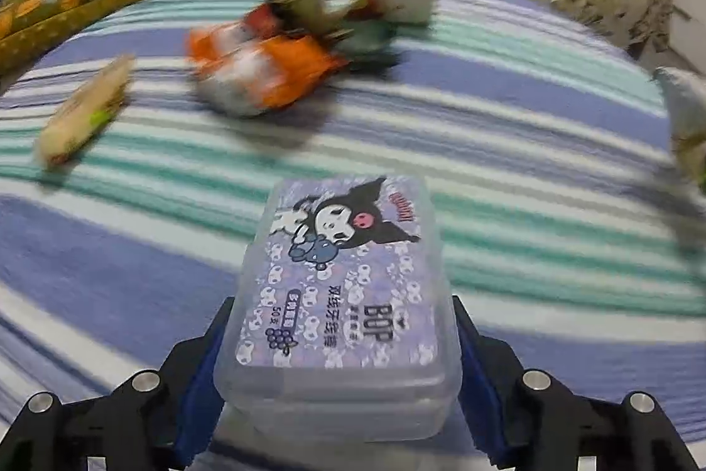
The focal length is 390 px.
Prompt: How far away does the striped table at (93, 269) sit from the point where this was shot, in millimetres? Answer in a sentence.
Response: The striped table at (93, 269) lies at roughly 153 millimetres from the camera.

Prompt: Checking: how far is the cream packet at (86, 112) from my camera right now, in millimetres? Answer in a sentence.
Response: The cream packet at (86, 112) has a depth from the camera of 193 millimetres.

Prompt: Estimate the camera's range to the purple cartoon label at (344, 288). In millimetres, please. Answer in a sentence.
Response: From where the picture was taken, the purple cartoon label at (344, 288) is about 99 millimetres away.

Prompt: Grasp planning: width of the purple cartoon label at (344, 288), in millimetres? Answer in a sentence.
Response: The physical width of the purple cartoon label at (344, 288) comes out to 48 millimetres.

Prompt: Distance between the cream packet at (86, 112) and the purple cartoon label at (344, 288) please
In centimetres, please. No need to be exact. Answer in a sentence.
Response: From the cream packet at (86, 112) to the purple cartoon label at (344, 288) it is 20 centimetres.

